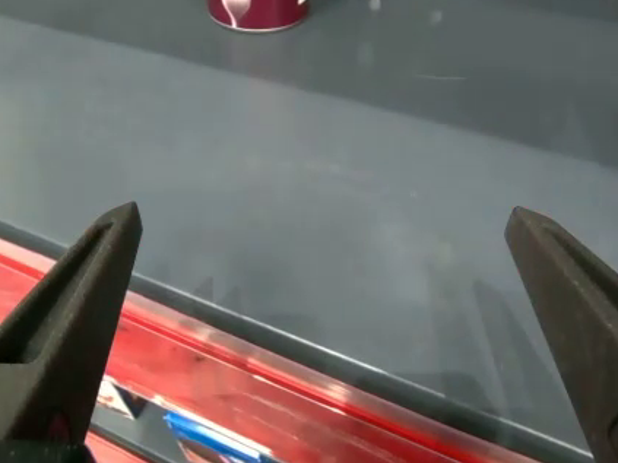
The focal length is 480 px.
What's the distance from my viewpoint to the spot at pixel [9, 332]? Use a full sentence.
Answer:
From where the picture was taken, the spot at pixel [9, 332] is about 7.7 cm away.
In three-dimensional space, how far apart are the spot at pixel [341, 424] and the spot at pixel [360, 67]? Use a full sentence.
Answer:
The vector from the spot at pixel [341, 424] to the spot at pixel [360, 67] has a length of 18.8 cm.
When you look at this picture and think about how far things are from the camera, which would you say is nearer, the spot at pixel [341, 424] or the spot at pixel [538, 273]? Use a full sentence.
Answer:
Comparing the spot at pixel [341, 424] and the spot at pixel [538, 273], the smaller distance from the camera belongs to the spot at pixel [538, 273].
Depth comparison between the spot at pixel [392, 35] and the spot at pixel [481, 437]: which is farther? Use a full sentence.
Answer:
Of the spot at pixel [392, 35] and the spot at pixel [481, 437], the more distant from the viewpoint is the spot at pixel [392, 35].
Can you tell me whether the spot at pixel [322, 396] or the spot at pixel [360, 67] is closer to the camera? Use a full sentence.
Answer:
Comparing the spot at pixel [322, 396] with the spot at pixel [360, 67], the nearer to the camera is the spot at pixel [322, 396].
